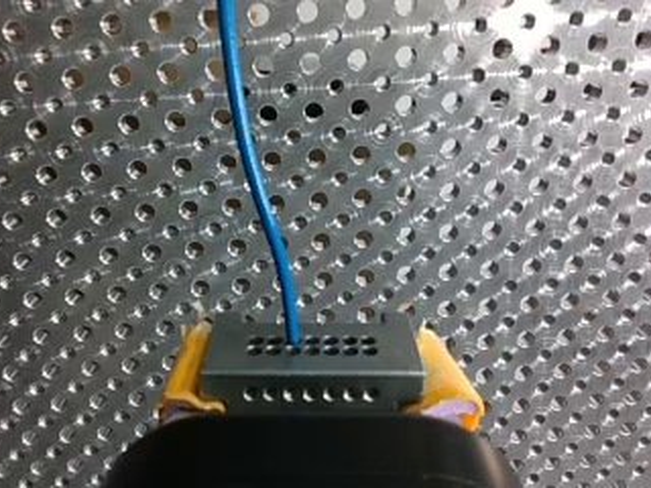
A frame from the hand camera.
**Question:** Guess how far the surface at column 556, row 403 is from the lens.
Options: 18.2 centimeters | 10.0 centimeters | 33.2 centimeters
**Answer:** 33.2 centimeters

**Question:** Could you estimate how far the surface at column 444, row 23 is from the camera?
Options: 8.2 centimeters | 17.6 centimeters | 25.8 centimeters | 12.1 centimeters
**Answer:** 25.8 centimeters

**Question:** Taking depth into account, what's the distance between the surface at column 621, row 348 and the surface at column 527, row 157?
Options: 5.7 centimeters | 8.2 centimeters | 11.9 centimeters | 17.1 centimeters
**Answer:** 11.9 centimeters

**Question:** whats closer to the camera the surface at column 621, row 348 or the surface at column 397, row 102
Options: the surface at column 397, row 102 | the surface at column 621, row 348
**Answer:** the surface at column 397, row 102

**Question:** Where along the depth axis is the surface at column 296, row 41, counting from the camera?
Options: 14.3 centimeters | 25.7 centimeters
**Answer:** 25.7 centimeters

